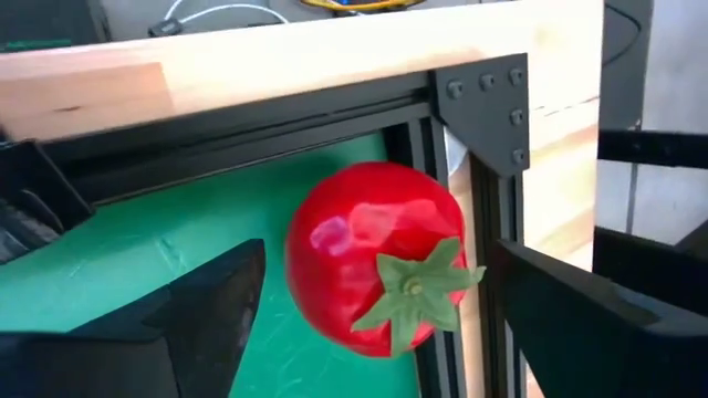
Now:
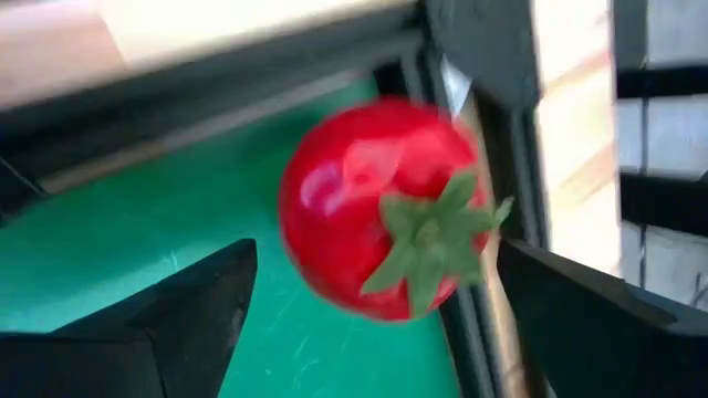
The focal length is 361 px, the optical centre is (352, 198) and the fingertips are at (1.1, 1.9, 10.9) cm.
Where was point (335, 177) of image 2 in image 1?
[340, 231]
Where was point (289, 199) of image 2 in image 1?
[300, 238]
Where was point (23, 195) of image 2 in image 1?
[79, 215]
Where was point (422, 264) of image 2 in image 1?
[405, 311]
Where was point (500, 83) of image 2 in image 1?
[492, 154]
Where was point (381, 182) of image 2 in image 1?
[379, 238]
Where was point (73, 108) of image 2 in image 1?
[125, 142]
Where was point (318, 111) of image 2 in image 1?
[330, 156]
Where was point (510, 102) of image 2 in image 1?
[500, 169]
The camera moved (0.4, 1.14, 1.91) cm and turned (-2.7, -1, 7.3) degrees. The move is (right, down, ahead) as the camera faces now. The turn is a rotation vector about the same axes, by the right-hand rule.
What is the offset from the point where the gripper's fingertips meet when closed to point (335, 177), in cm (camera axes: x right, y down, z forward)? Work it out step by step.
In image 1: (340, 231)
Lens distortion: small
With the camera's turn undone = (340, 231) rotated by (2.7, 1, -7.3) degrees = (350, 215)
Parallax in y = 215 − 177 = 38 px
Pixels from centre = 215 − 198 = 17 px
Depth = (focal length × move down − pixels from centre × move ahead) / parallax = (361 × 1.14 − 17 × 1.91) / 38 = (411.54 − 32.47) / 38 = 379.07 / 38 = 10.0 cm
Right of the camera = (x − centre x) × depth / focal length = (335 − 352) × 10.0 / 361 = -0.5 cm
Down from the camera = (y − centre y) × depth / focal length = (177 − 198) × 10.0 / 361 = -0.6 cm
Offset = (right, down, depth) − fingertips = (-0.5, -0.6, 10.0) − (1.1, 1.9, 10.9) = (-1.6, -2.5, -0.9) cm
Would the fingertips close on that exact spot? no
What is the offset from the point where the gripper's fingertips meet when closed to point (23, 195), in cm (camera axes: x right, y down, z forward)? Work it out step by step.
In image 1: (79, 215)
Lens distortion: small
With the camera's turn undone = (79, 215) rotated by (2.7, 1, -7.3) degrees = (93, 231)
Parallax in x = 93 − 23 = 70 px
Pixels from centre = 93 − 352 = -259 px
Depth = (focal length × move right − pixels from centre × move ahead) / parallax = (361 × 0.4 − (-259) × 1.91) / 70 = (144.4 − (-494.69)) / 70 = 639.09 / 70 = 9.1 cm
Right of the camera = (x − centre x) × depth / focal length = (23 − 352) × 9.1 / 361 = -8.3 cm
Down from the camera = (y − centre y) × depth / focal length = (195 − 198) × 9.1 / 361 = -0.1 cm
Offset = (right, down, depth) − fingertips = (-8.3, -0.1, 9.1) − (1.1, 1.9, 10.9) = (-9.4, -2.0, -1.8) cm
Would the fingertips close on that exact spot? no
